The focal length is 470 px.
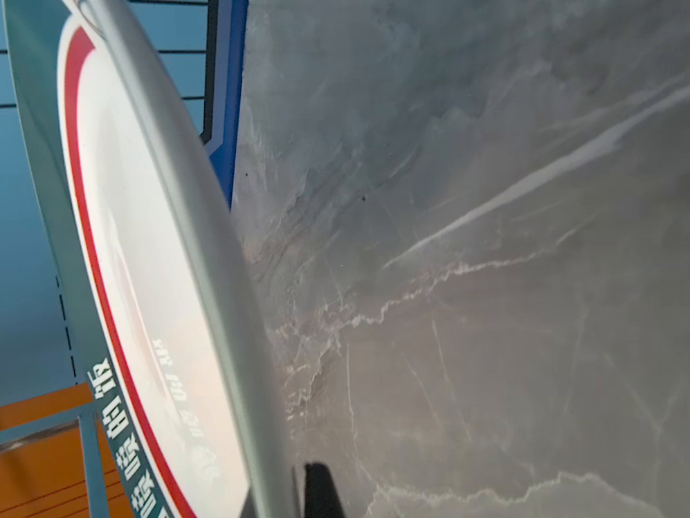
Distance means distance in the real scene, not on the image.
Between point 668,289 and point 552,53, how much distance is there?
0.071m

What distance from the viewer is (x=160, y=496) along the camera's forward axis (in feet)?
0.588

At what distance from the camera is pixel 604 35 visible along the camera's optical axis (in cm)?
13.5

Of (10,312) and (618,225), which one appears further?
(10,312)

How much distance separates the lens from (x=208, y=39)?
0.359m

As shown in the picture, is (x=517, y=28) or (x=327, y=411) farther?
(x=327, y=411)

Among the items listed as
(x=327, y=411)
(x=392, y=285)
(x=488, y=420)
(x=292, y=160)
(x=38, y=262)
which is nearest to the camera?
(x=488, y=420)

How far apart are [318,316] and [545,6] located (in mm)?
212

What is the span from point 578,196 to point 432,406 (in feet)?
0.385

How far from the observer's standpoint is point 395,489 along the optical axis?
27.0cm

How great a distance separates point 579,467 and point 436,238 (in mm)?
89

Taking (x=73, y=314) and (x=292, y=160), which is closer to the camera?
(x=73, y=314)

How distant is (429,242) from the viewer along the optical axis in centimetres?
21.0

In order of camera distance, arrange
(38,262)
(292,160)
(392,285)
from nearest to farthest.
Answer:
(392,285)
(292,160)
(38,262)

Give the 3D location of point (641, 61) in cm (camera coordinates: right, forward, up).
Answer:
(7.7, 13.0, 4.9)

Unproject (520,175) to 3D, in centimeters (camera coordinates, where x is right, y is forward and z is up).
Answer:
(5.8, 16.6, 2.7)

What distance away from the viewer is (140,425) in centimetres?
19.0

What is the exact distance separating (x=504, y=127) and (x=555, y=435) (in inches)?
4.00

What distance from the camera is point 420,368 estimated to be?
23.1cm

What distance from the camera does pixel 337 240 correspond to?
273 mm

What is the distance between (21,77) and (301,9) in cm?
15.7

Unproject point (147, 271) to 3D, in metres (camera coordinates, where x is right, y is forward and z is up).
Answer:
(-0.076, 0.170, -0.004)

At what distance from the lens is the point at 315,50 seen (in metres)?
0.256
